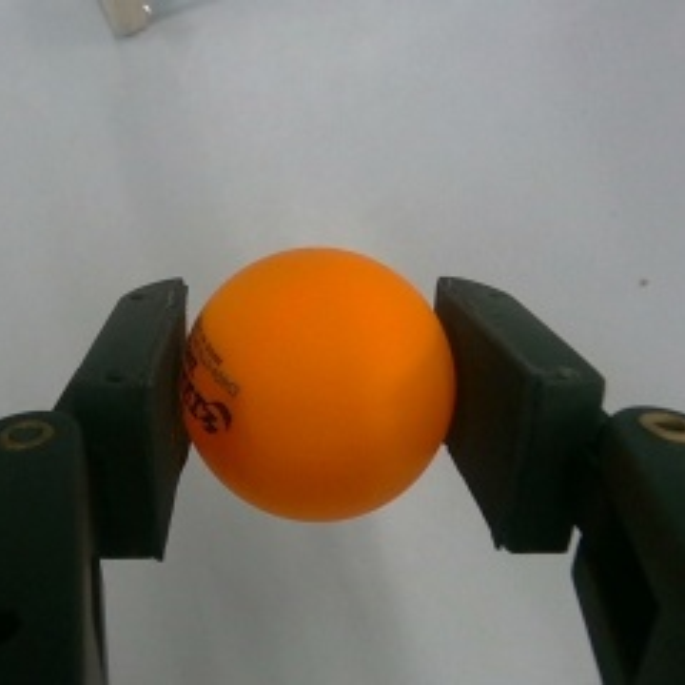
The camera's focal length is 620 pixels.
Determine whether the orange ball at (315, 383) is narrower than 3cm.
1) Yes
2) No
2) No
